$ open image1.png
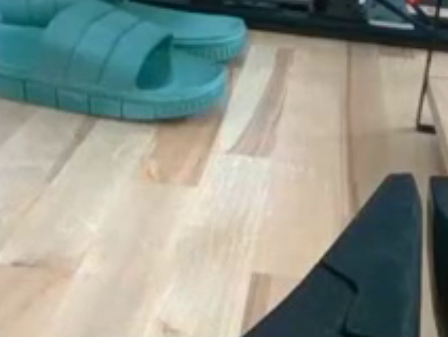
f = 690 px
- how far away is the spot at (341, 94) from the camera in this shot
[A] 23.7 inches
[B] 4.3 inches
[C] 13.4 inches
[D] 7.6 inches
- [A]
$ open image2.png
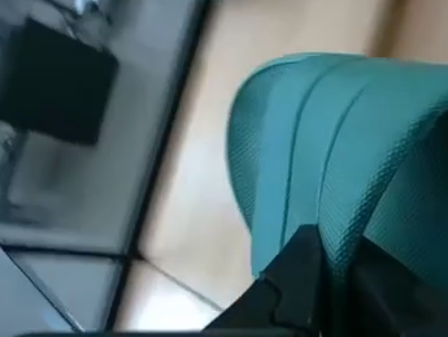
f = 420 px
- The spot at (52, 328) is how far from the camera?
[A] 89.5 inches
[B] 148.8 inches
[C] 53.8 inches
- [A]
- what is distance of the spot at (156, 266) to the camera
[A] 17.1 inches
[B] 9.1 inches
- [A]
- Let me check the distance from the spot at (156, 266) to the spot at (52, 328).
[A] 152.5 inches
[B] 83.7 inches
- [B]
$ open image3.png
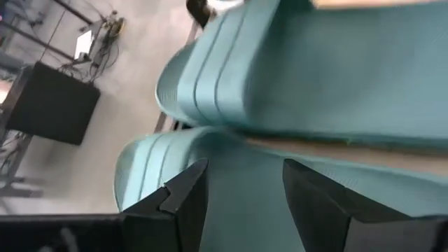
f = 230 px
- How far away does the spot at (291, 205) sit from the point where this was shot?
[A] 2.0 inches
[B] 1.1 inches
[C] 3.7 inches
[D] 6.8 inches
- [C]
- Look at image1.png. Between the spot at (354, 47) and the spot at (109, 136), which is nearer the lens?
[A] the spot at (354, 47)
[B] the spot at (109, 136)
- [B]
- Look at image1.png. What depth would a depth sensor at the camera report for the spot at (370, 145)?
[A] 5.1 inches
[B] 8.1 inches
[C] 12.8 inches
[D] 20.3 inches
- [D]
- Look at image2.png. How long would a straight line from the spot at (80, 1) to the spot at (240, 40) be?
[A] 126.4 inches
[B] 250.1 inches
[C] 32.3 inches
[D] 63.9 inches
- [A]
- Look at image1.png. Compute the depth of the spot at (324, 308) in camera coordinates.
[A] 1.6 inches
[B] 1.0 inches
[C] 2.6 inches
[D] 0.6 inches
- [C]
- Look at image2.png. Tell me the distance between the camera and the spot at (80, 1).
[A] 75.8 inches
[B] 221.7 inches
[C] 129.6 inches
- [C]
